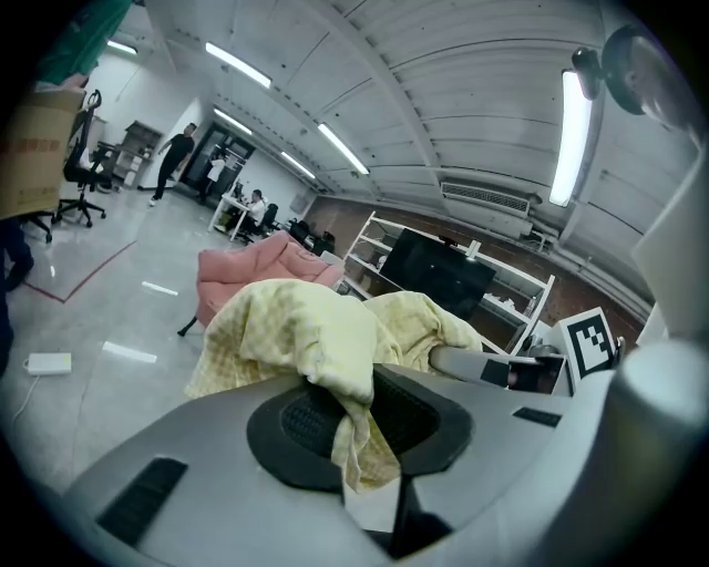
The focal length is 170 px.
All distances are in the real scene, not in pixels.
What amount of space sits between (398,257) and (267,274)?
5.151ft

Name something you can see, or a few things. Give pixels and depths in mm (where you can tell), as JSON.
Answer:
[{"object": "cloth", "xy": [332, 354]}, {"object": "pink chair", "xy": [250, 271], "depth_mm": 1007}]

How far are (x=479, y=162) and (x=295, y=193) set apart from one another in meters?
5.433

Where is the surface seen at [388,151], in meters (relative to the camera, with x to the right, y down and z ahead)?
(0.574, -2.291, 2.426)

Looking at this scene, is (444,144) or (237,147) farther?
(237,147)

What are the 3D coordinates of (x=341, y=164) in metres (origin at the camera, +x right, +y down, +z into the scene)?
(-0.347, -3.068, 3.776)

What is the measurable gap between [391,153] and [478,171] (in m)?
1.476

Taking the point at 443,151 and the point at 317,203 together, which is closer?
the point at 443,151

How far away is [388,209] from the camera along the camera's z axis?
382.1 cm

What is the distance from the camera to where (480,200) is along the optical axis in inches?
72.20

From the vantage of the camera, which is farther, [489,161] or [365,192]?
[365,192]

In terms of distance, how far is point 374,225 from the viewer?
381.4cm

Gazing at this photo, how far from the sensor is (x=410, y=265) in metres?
2.010

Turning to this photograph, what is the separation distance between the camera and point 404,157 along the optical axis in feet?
7.780

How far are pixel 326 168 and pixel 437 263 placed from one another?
15.010 feet

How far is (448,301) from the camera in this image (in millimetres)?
1717

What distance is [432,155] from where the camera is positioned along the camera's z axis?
1.865 metres

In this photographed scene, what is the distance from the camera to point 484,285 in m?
1.531
